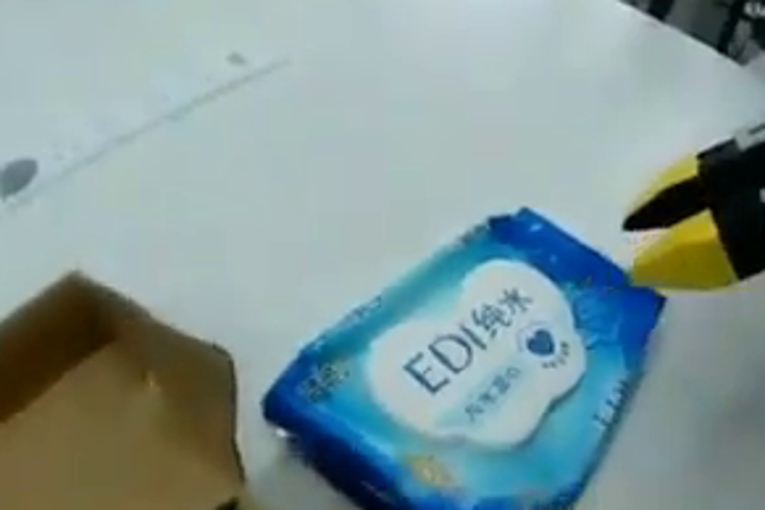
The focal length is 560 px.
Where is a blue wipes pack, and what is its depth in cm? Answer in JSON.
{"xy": [461, 398], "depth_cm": 22.2}
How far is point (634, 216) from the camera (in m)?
0.265
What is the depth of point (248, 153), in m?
0.356
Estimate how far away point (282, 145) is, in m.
0.365
